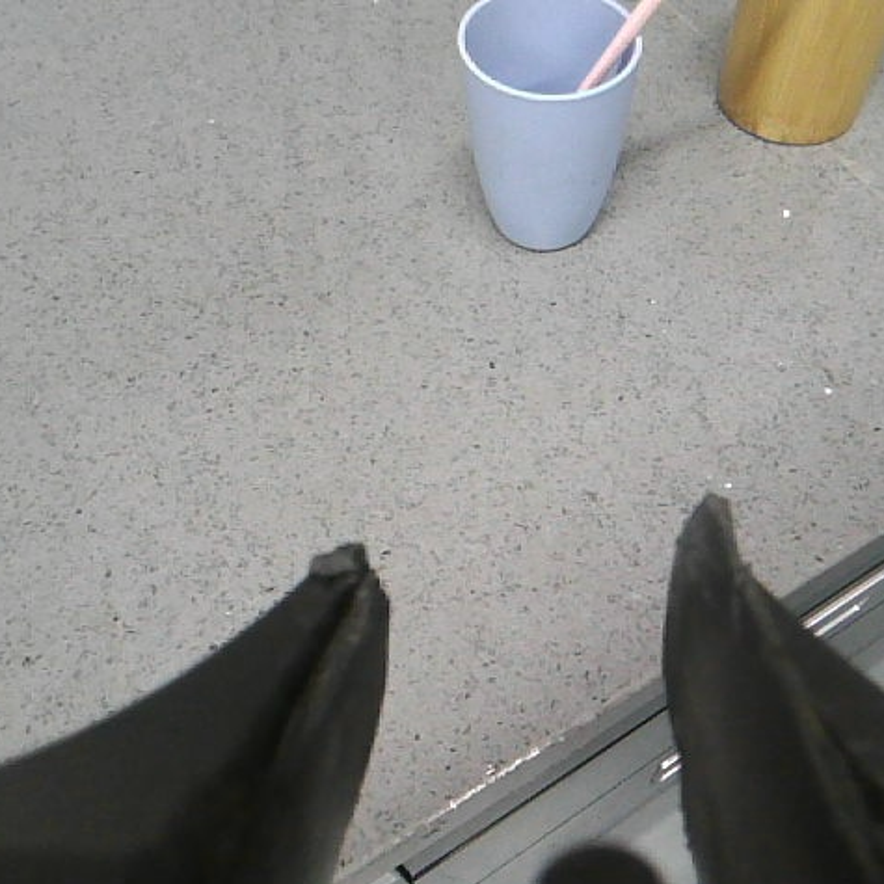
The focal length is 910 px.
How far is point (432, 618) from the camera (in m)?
0.359
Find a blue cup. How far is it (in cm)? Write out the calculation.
Location: (548, 140)
Endpoints: (471, 125), (626, 125)
Size in the image = 626 − 471 = 155 px
Real size ≈ 6.8 cm
Depth = focal length × real size ÷ size in the image = 910 × 6.8 ÷ 155 = 39.9 cm
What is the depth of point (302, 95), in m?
0.524
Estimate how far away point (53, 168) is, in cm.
48.9
